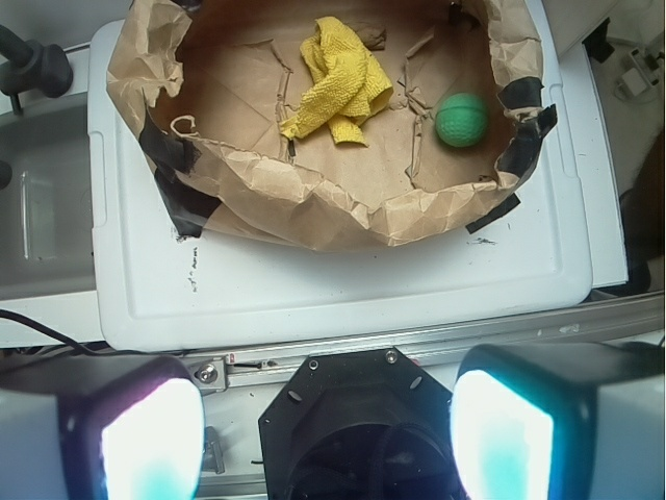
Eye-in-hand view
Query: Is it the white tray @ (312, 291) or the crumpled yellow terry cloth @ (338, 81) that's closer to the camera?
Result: The crumpled yellow terry cloth
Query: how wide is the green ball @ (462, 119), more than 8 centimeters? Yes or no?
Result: No
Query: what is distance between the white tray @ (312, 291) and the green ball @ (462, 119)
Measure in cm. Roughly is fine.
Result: 17 centimeters
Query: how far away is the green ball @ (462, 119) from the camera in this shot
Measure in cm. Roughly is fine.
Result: 25 centimeters
